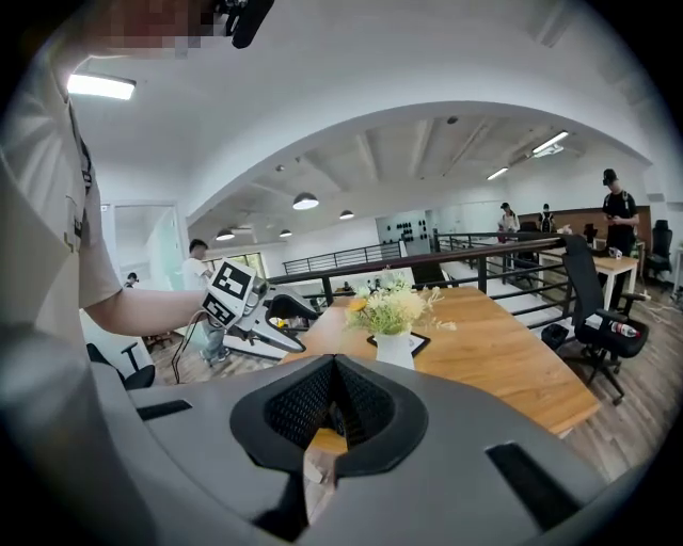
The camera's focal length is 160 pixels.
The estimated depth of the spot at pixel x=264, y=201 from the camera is 5.31 m.
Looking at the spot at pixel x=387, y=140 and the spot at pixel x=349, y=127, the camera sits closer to the spot at pixel x=349, y=127.
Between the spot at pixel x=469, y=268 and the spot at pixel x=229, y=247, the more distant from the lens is the spot at pixel x=229, y=247.
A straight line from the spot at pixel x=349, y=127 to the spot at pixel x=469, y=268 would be 4.47 m long.
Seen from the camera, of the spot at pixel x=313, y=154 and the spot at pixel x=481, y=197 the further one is the spot at pixel x=481, y=197.
